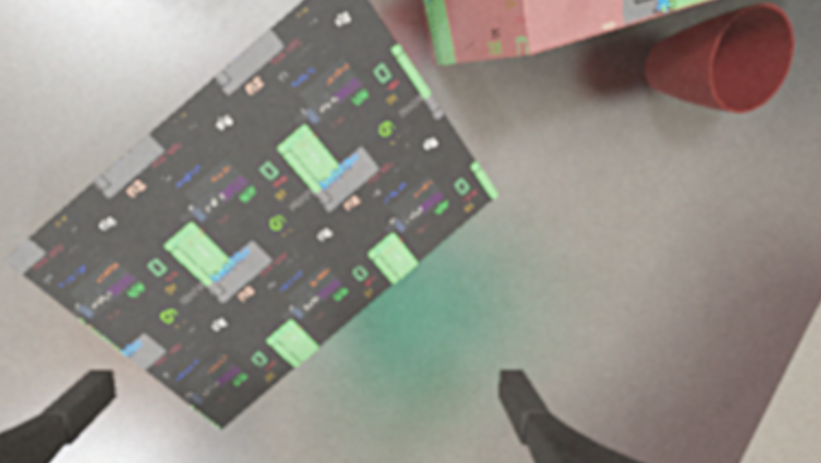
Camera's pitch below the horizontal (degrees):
66 degrees
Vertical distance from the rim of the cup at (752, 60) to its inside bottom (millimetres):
48 mm
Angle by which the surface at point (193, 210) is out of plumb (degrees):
90 degrees
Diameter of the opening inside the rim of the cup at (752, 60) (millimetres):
49 mm
